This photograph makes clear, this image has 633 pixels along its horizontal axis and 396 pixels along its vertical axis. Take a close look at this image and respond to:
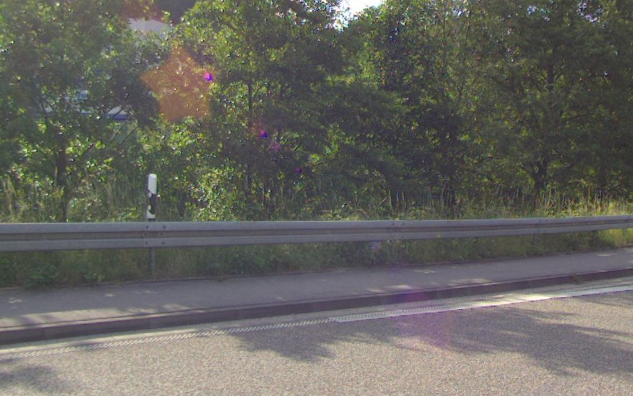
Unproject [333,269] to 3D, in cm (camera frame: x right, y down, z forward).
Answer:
(25, 98, 959)

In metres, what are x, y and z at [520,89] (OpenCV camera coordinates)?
(7.82, -3.99, 25.53)

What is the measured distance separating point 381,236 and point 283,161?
5254 mm

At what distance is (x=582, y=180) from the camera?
26263 mm

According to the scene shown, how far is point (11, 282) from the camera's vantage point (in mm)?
7606

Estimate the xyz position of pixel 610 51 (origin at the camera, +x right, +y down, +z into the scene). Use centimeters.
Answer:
(1104, -527, 2482)

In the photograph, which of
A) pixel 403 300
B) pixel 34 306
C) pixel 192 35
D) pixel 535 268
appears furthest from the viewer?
pixel 192 35

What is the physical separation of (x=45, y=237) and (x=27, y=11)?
4197mm

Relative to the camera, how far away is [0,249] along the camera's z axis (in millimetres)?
7862

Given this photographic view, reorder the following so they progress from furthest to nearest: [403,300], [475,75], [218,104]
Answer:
[475,75]
[218,104]
[403,300]

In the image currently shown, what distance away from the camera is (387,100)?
17761mm

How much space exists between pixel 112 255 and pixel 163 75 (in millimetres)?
5353

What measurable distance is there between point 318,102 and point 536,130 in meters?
13.3

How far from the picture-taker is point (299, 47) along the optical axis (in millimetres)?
14782

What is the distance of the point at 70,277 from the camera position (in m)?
7.99

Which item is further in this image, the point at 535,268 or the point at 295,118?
the point at 295,118

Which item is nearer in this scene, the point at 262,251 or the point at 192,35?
the point at 262,251

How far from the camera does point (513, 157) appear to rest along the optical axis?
27821 millimetres

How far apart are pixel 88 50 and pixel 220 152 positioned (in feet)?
11.3

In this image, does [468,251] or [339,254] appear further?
[468,251]

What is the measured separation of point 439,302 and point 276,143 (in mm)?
8036

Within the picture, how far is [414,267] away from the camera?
10176 mm

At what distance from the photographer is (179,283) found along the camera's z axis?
821 cm
